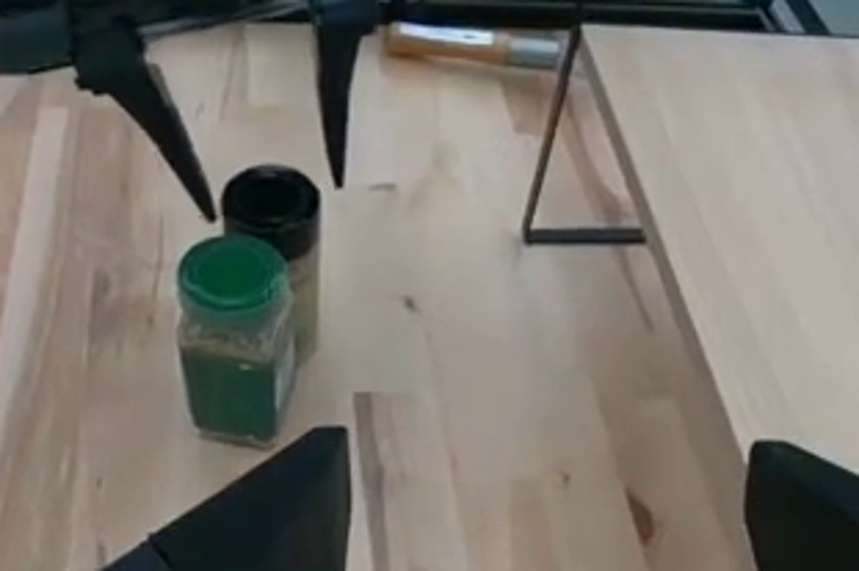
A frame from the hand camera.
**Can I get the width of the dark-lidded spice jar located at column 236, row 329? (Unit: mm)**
47 mm

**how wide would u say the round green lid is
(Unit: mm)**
42 mm

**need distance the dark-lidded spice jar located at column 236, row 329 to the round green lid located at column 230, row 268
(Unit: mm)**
26 mm

